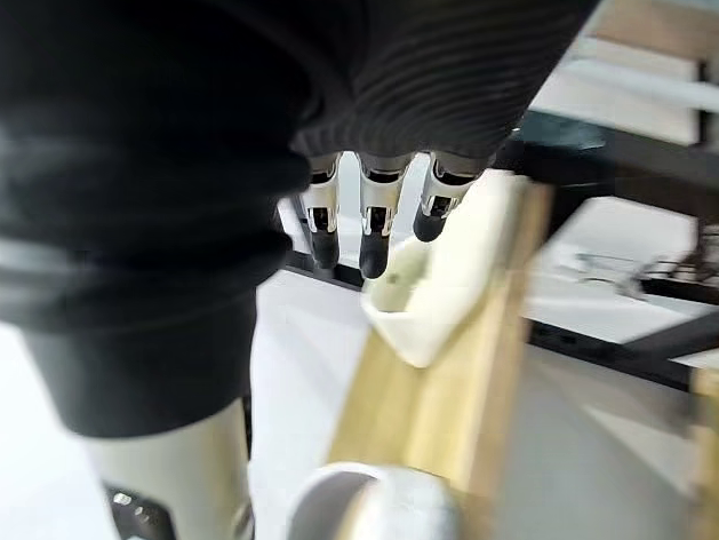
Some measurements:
Is point <101, 53> at a shallower depth than point <407, 90>?
yes

Please tell me the depth of point <711, 506> as seen from the camera. (in inches) Digits only.
12.3

Compare the depth of point <416, 224> and point <105, 203>. Which is farther?
point <416, 224>

Does the camera see point <409, 474> at a greater distance than point <367, 399>?
no

Let me check the distance from point <105, 203> to point <407, 90>. (in inches) Digits only.
2.0

Taking depth into account, what's the distance between point <416, 224> and point <367, 399>? (in inches) Digits only.
10.9

